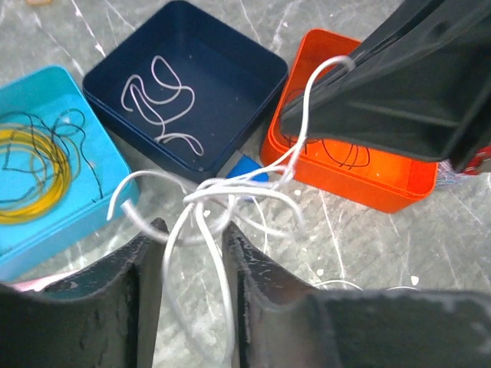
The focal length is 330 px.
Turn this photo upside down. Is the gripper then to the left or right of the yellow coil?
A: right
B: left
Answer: B
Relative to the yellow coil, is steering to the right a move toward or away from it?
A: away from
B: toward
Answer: A
